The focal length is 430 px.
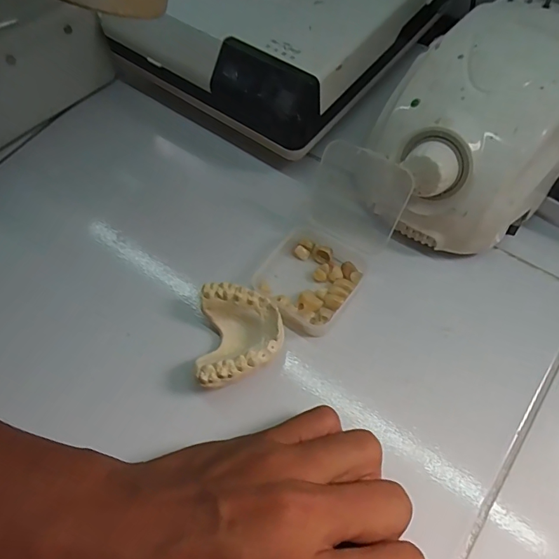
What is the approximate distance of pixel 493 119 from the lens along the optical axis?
0.226 m

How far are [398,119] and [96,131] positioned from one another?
0.286 metres

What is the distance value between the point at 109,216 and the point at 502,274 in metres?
0.405

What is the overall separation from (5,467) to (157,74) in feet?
0.914

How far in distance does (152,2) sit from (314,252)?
159 millimetres

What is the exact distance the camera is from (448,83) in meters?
0.239

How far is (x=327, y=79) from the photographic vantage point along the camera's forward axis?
268mm

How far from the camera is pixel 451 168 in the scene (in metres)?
0.231

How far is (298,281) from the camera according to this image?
0.926 feet

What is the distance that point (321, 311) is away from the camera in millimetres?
262

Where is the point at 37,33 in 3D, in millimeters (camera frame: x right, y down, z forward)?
(-173, -175, 309)

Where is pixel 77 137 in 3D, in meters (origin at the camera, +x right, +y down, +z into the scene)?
(-0.183, -0.128, 0.391)

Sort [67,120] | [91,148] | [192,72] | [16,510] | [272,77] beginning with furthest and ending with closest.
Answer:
[91,148], [67,120], [192,72], [272,77], [16,510]

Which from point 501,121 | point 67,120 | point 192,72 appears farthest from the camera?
point 67,120

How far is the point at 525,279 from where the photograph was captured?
27.0cm

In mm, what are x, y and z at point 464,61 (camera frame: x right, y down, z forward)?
(102, -121, 239)

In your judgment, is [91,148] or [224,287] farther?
[91,148]

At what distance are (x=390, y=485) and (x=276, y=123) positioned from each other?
8.59 inches

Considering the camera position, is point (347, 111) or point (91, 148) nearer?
point (347, 111)

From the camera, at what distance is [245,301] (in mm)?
247

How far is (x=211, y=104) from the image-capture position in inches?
12.22

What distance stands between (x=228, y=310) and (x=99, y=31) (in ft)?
0.849

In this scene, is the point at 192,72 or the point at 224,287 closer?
the point at 224,287
